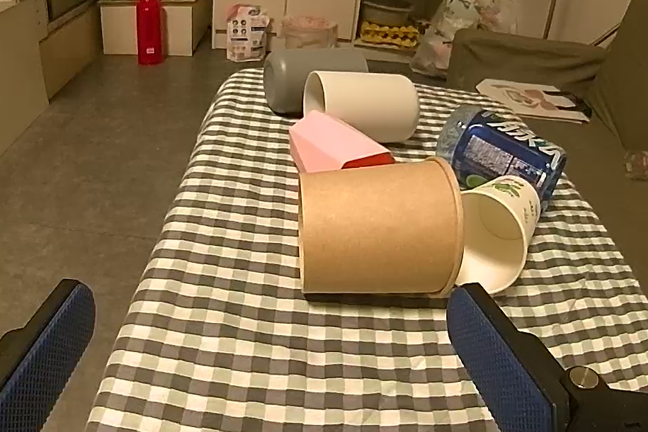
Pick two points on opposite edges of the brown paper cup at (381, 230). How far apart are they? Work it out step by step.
True span ≈ 7.1 cm
Edges: (381, 166), (381, 293)
Span in pixels = 293 - 166 = 127 px
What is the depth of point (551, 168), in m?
0.29
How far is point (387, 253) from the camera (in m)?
0.22
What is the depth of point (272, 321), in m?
0.24
